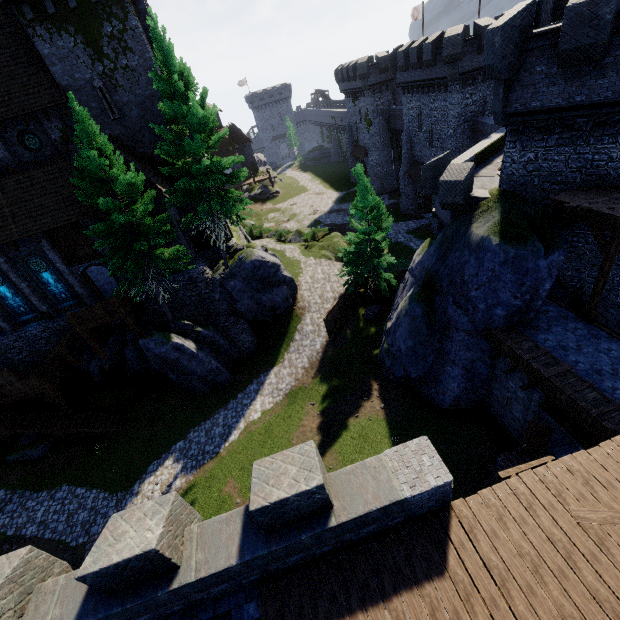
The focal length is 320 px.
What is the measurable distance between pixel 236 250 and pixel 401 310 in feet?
42.2

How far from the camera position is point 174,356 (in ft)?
72.4

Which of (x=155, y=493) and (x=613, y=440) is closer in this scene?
(x=613, y=440)

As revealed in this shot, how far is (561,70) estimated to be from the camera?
479 inches

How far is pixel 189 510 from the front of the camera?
681 centimetres

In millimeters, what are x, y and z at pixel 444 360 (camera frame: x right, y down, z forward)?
(7658, 2872, 18150)

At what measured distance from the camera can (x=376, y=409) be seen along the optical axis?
2002cm

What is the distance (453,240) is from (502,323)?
529cm

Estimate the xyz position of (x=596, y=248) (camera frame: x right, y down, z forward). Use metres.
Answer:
(13.30, -2.85, 14.82)

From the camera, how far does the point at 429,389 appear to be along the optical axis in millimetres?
19383

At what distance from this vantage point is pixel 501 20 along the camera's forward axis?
12.6 meters

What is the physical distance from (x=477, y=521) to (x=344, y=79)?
2281 inches

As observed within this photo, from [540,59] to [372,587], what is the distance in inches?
705

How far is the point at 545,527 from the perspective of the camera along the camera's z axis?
19.2 feet

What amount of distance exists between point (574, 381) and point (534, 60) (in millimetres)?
12570

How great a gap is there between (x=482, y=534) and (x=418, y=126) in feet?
127

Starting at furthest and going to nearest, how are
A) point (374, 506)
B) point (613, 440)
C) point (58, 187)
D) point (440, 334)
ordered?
point (58, 187), point (440, 334), point (613, 440), point (374, 506)

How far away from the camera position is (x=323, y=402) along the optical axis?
855 inches

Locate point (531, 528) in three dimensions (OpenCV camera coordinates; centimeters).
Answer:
(412, 406, 589)

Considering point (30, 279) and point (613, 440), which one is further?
point (30, 279)

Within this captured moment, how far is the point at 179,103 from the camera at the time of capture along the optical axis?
17285mm

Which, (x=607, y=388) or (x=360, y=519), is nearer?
(x=360, y=519)

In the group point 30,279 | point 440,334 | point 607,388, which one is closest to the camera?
point 607,388
